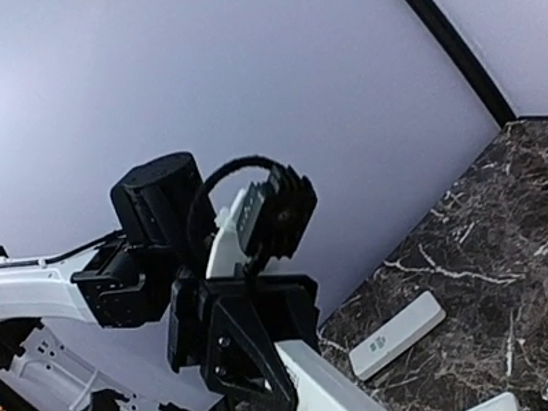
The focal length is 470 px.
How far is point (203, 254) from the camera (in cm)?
33.9
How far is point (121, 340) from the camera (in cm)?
70.8
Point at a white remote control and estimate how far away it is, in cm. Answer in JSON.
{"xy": [408, 327], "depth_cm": 56.8}
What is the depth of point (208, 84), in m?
0.706
